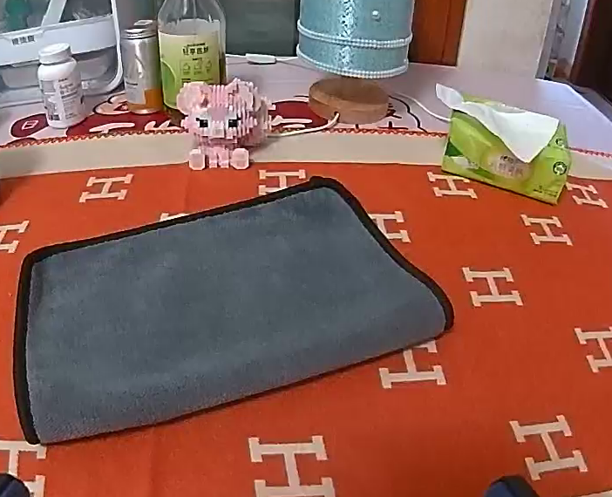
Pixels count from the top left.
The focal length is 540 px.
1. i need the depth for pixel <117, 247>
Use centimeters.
Roughly 42.0 centimeters.
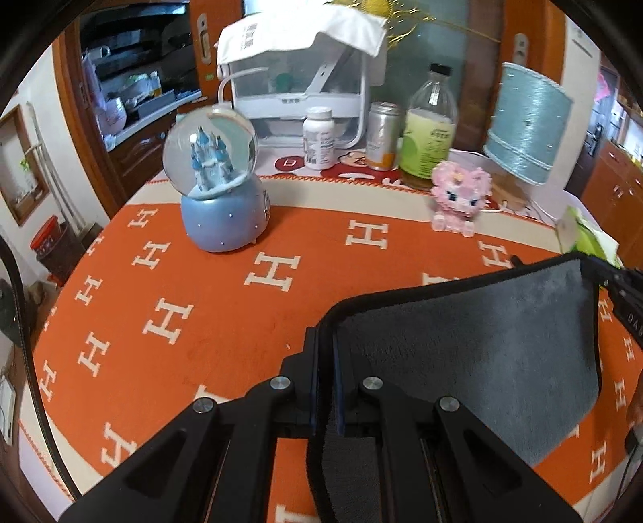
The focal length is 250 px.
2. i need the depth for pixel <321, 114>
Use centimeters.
Roughly 31.4 centimeters.
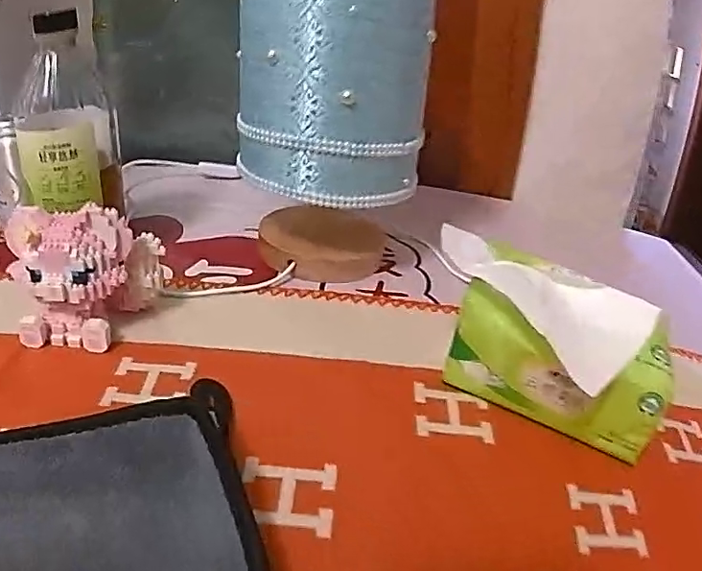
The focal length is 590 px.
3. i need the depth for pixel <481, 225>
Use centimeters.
Roughly 58.6 centimeters.
